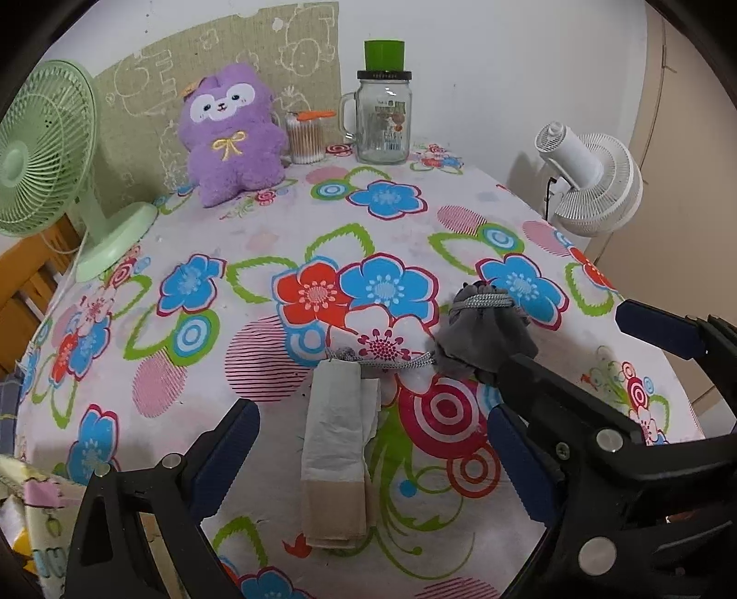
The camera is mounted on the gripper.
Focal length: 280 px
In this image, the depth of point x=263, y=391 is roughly 0.158 meters.
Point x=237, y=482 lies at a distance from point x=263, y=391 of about 0.057 meters.
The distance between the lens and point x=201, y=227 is 0.277 meters.
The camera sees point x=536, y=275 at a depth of 0.220 meters.
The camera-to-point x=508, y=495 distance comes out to 0.118 meters.
